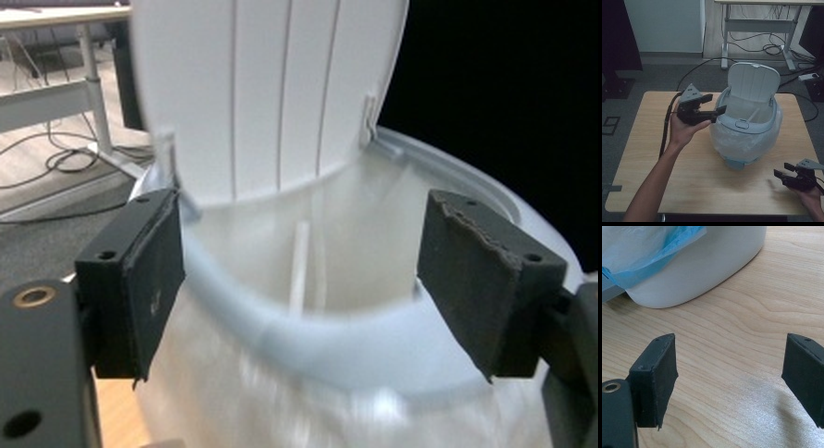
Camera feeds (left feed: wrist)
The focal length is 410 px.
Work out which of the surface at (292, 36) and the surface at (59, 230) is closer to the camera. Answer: surface at (292, 36)
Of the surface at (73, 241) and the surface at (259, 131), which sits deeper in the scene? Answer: surface at (73, 241)
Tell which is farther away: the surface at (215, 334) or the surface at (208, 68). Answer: surface at (208, 68)
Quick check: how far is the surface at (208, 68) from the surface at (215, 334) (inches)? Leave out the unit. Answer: 5
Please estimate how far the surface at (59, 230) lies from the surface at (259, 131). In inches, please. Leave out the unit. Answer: 61
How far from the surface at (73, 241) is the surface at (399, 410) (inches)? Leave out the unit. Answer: 62
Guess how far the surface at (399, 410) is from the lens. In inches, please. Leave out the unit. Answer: 5
